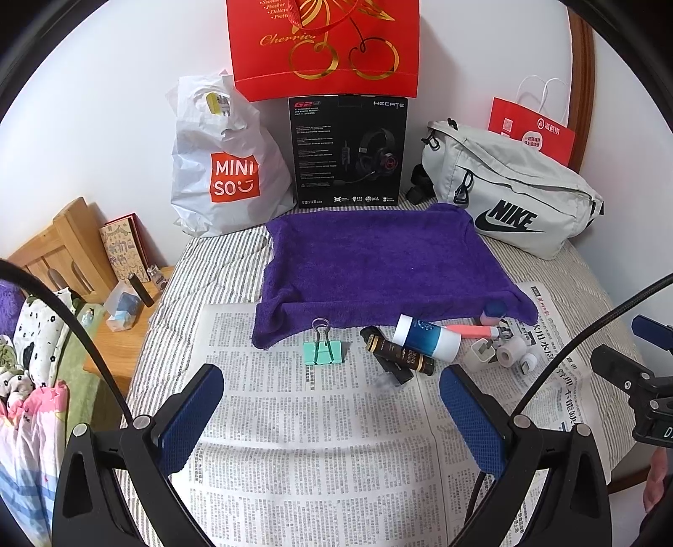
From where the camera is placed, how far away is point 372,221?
1.427ft

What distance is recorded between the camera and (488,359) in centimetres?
24.3

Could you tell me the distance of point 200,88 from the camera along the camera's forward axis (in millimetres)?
247

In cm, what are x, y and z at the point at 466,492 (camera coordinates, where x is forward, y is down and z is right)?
(16.6, 19.2, 12.9)

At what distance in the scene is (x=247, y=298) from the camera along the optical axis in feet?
1.170

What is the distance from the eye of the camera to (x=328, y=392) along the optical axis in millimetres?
259

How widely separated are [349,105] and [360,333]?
0.373m

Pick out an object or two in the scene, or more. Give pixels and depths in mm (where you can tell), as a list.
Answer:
- black headset box (348,152): 427 mm
- green binder clip (322,351): 280 mm
- red cherry bag (324,46)
- white Miniso bag (229,168): 359 mm
- grey Nike bag (511,198): 360 mm
- wooden side table (126,333): 515 mm

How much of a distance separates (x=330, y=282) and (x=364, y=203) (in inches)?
9.38

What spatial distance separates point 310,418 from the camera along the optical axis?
23.6 centimetres

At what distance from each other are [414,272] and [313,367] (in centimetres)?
20.4

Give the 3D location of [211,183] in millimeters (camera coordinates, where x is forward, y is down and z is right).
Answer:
(374, -183, -204)

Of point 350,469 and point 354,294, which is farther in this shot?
point 354,294

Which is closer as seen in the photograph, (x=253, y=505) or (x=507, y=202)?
(x=253, y=505)

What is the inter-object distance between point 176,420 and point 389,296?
12.01 inches

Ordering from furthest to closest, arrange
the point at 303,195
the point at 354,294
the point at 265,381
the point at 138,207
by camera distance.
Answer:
the point at 138,207 > the point at 303,195 > the point at 354,294 > the point at 265,381

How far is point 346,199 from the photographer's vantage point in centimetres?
50.4

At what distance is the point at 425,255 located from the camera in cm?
39.8
